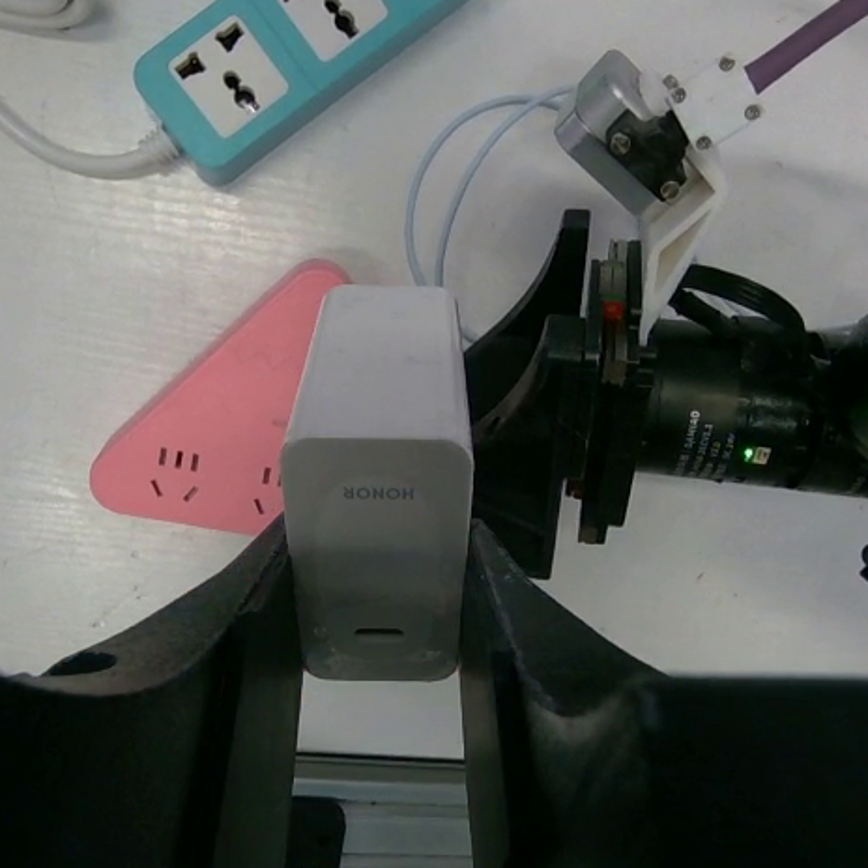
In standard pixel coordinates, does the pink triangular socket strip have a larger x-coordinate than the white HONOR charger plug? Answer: No
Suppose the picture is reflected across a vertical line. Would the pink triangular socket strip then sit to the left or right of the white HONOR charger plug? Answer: Right
